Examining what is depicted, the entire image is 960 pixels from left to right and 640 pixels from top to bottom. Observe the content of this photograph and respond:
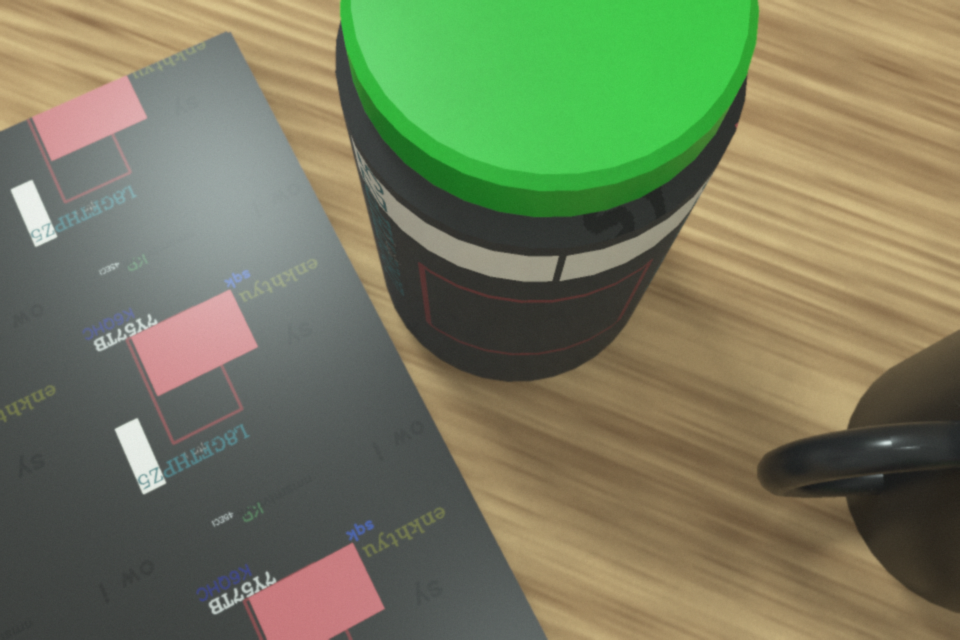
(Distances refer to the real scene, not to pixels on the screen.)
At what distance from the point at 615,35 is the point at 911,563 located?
0.167m

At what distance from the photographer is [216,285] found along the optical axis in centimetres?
27.9

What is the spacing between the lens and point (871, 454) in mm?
203

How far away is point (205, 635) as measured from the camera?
0.254 meters

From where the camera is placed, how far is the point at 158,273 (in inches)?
11.03

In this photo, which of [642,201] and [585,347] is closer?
[642,201]

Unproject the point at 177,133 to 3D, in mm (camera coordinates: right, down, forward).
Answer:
(-88, -55, 292)

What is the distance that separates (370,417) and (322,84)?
109 mm

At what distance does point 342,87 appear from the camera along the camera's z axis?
0.181 metres

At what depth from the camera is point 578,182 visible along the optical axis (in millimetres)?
157

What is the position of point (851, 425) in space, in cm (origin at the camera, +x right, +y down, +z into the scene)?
(10.4, 2.9, 27.9)

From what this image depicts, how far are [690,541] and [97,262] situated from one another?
0.182 metres

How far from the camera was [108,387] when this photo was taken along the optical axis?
27.1 cm

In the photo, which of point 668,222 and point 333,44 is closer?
point 668,222

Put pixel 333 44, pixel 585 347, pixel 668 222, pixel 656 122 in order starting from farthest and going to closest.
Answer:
pixel 333 44 > pixel 585 347 > pixel 668 222 > pixel 656 122

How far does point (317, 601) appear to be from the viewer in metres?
0.257

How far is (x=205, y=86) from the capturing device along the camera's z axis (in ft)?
0.972

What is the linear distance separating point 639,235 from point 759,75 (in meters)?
0.158

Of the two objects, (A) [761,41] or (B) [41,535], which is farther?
(A) [761,41]

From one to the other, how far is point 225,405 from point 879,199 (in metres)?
0.201

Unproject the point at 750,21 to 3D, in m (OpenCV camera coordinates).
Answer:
(0.045, -0.049, 0.165)

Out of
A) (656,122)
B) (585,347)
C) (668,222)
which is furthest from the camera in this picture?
(585,347)
